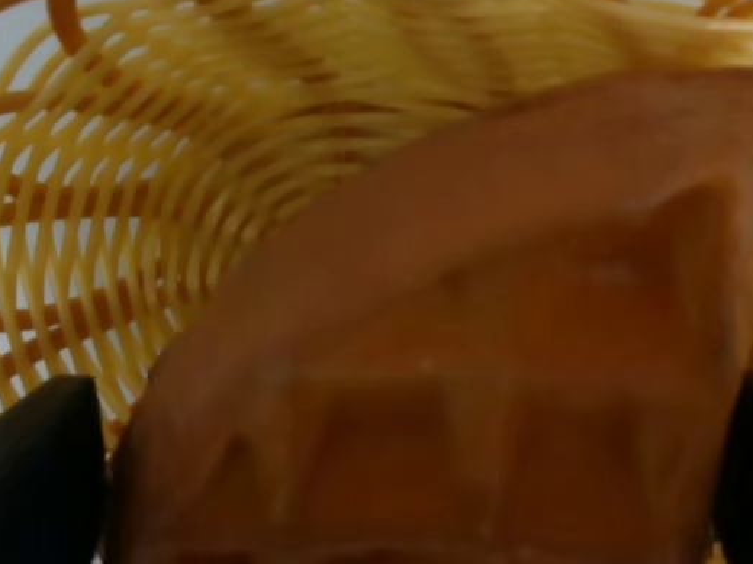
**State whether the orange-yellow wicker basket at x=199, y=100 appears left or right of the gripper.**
Easy: left.

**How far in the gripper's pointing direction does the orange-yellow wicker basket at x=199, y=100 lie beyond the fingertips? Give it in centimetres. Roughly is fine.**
Around 4 cm to go.

